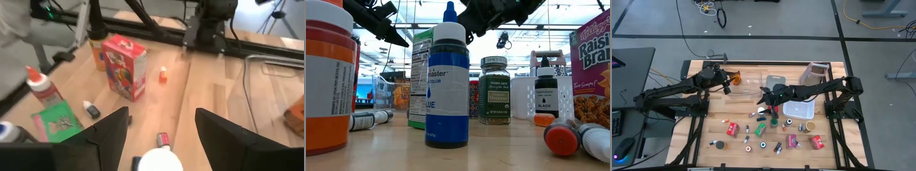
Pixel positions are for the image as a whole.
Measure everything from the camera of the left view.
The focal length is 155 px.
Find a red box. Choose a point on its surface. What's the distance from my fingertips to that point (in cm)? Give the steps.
Where the fingertips would meet: at (165, 112), depth ~ 10.9 cm
Red box: at (126, 66), depth ~ 27.5 cm
Forward = object depth - fingertip depth = 27.5 - 10.9 = 16.6 cm
Right of the fingertips ~ -5.4 cm
Down from the fingertips ~ -5.3 cm
Straight-line distance = sqrt(forward**2 + right**2 + down**2) = sqrt(16.6**2 + (-5.4)**2 + (-5.3)**2) = 18.2 cm
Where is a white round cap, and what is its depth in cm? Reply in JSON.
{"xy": [161, 160], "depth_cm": 15.7}
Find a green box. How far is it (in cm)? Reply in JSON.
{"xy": [54, 120], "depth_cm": 16.4}
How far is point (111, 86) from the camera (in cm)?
34.7
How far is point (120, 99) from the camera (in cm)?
34.0
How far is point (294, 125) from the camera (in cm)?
29.0
